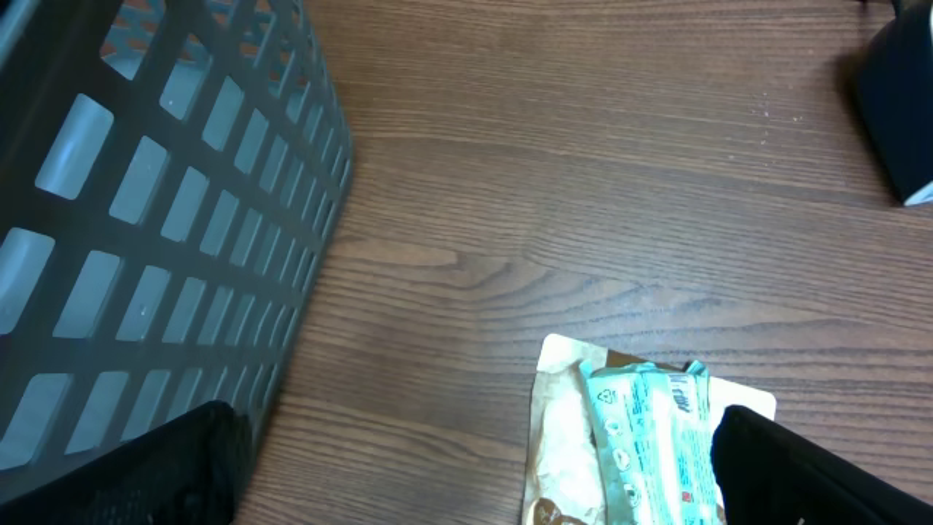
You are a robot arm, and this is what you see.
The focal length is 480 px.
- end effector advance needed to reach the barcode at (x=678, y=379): 0.161 metres
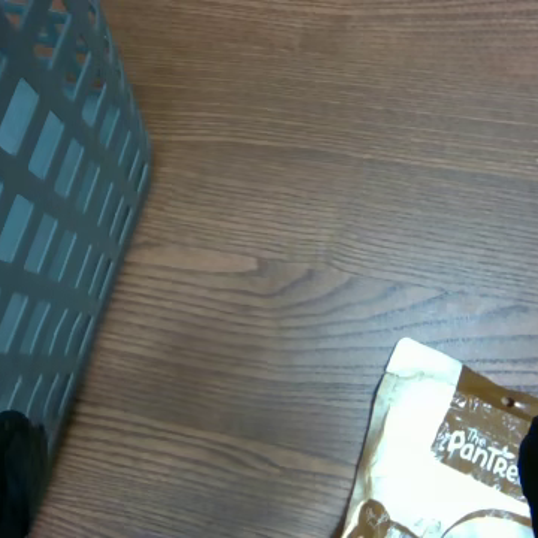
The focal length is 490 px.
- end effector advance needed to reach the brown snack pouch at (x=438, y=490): 0.142 metres
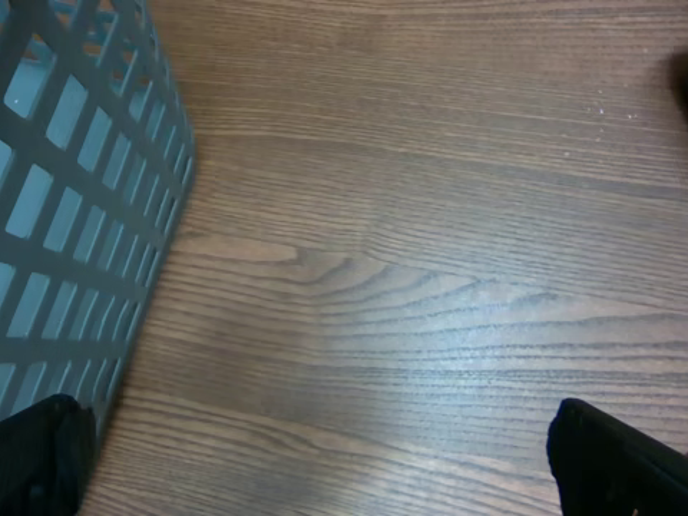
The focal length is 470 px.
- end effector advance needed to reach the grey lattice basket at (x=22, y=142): 0.094 metres
